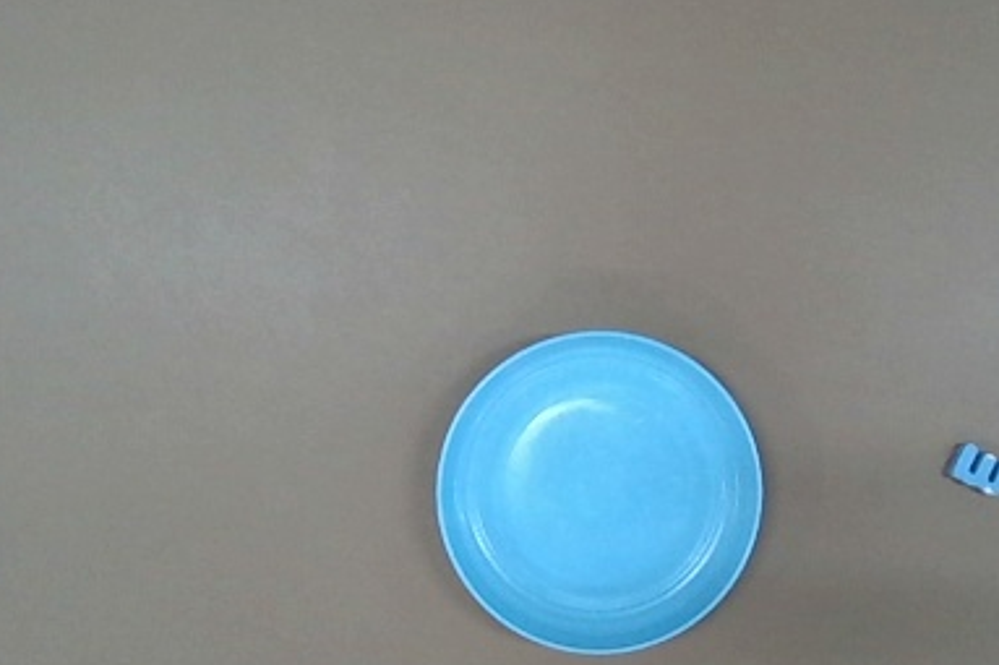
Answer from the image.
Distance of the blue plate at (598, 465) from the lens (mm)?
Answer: approx. 638 millimeters
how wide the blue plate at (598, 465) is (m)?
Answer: approx. 0.197 meters
